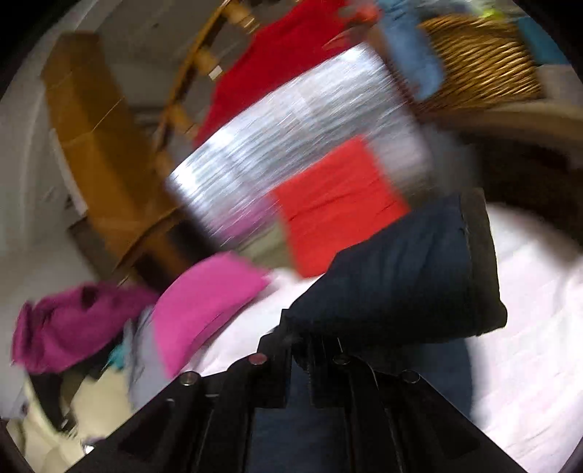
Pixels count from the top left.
> camera to the spot at pixel [159, 152] distance pls
In cm, please.
Roughly 87.9 cm from the viewpoint.
> Looking at this photo, what's the depth of the spot at pixel [316, 138]? In cm, please.
Approximately 70.0 cm.
> Could you figure out which of the spot at pixel [260, 154] and the spot at pixel [147, 152] is farther away?
The more distant is the spot at pixel [147, 152].
